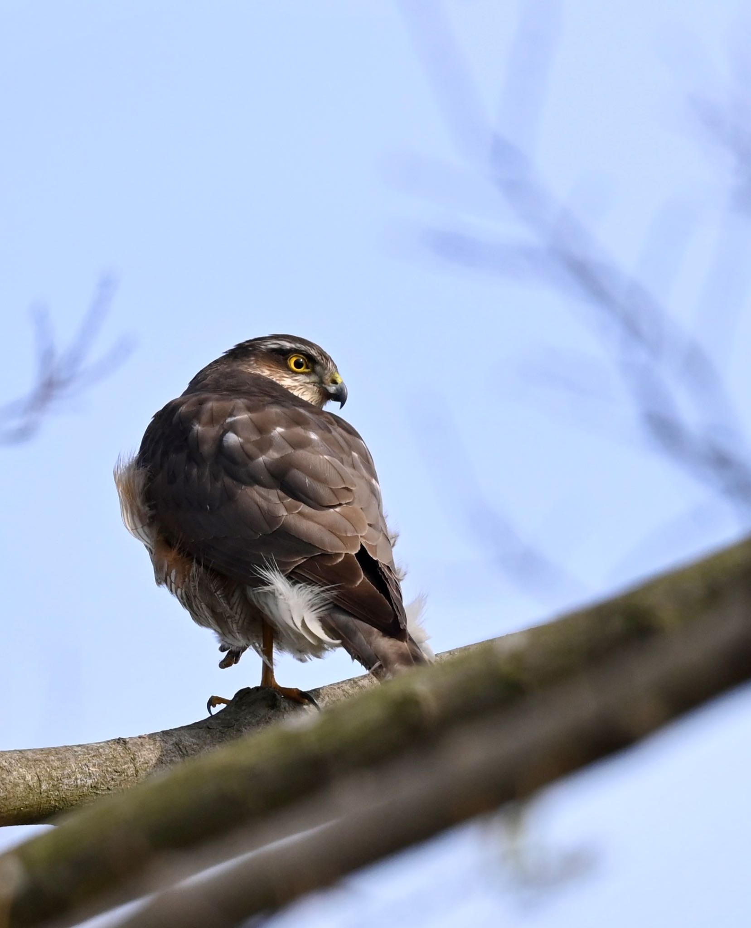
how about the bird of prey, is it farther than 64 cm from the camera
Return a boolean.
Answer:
true
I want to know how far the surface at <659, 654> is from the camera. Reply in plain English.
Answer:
Approximately 47.0 cm.
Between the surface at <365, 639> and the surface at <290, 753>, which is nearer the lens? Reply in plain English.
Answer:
Going with the surface at <290, 753>.
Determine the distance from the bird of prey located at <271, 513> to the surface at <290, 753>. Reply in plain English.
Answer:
About 45.2 cm.
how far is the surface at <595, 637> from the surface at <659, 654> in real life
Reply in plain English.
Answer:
About 1.8 cm apart.
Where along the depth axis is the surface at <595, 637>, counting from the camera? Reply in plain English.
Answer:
47.9 cm.
